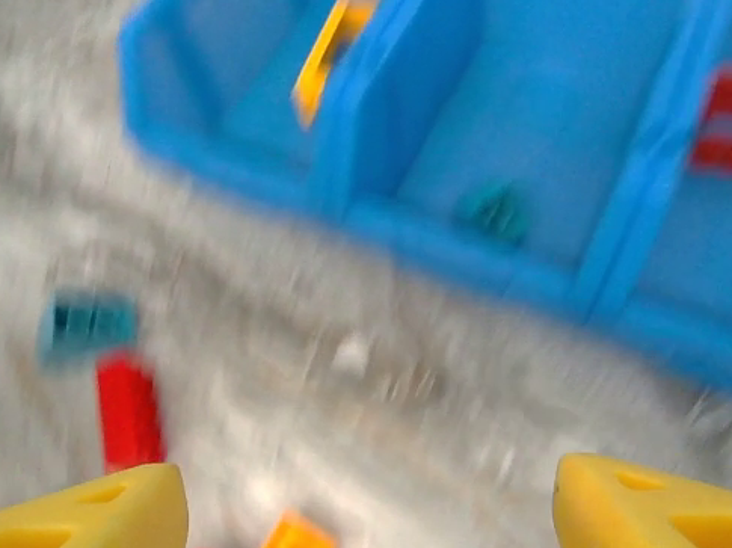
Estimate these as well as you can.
Input: Any bin in view?
Output: yes
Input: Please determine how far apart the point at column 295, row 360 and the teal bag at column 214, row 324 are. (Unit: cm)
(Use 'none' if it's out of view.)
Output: none
